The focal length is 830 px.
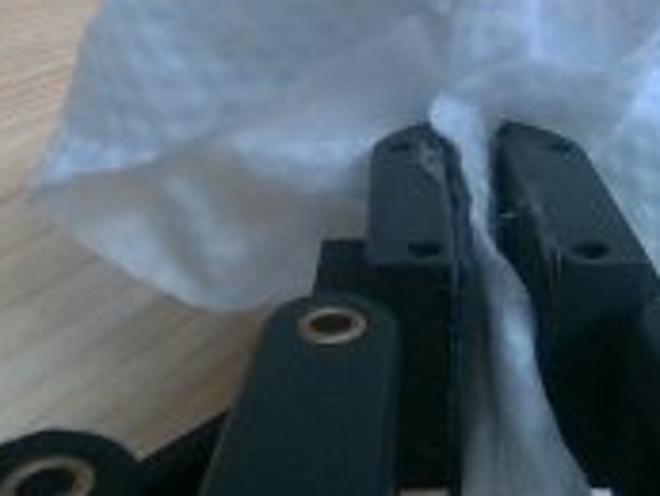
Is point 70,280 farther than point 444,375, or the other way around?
point 70,280

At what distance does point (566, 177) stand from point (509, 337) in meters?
0.019

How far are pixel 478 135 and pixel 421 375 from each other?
0.033 meters

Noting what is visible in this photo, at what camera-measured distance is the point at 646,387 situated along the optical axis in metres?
0.063

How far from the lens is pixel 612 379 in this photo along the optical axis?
7.4 centimetres

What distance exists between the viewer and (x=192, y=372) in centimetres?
14.2

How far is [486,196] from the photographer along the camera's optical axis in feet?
0.298

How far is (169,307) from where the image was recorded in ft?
0.482

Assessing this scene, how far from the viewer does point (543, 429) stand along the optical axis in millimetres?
74

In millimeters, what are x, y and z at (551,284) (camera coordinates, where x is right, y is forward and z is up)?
(20, 73, -3)

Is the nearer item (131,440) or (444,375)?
(444,375)

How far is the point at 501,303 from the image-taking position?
0.261ft

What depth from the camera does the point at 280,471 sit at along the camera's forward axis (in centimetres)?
5.4

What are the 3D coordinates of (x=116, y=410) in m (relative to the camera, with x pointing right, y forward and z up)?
(-0.033, 0.137, -0.025)

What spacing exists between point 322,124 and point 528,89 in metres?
0.025

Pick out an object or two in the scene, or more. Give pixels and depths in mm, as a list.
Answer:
- white wipe [387,70]: 94 mm

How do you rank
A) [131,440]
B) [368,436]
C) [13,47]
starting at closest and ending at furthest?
[368,436] < [131,440] < [13,47]
